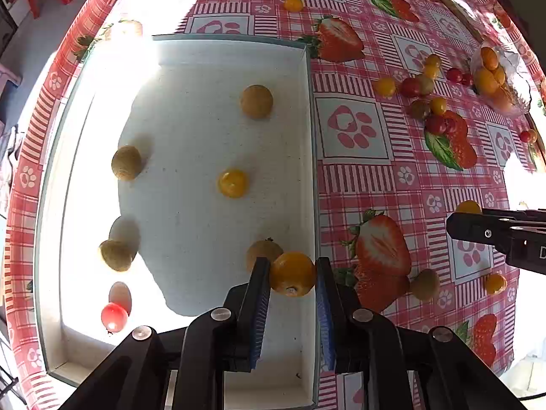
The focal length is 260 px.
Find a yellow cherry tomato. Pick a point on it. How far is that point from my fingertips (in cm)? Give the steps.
Where the fingertips would meet: pixel (292, 265), depth ≈ 13.1 cm
Yellow cherry tomato: pixel (293, 273), depth ≈ 11.4 cm
Ahead = object depth − fingertip depth = 11.4 − 13.1 = -1.7 cm
Right of the fingertips ≈ 0.0 cm
Down from the fingertips ≈ -0.1 cm
Straight-line distance = √(ahead² + right² + down²) = √((-1.7)² + 0.0² + (-0.1)²) = 1.7 cm
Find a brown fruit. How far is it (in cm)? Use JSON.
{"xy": [424, 284], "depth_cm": 18.8}
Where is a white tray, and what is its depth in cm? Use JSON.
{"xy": [311, 162], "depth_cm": 17.8}
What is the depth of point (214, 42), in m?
0.20
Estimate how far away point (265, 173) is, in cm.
19.9
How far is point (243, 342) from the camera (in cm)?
6.7
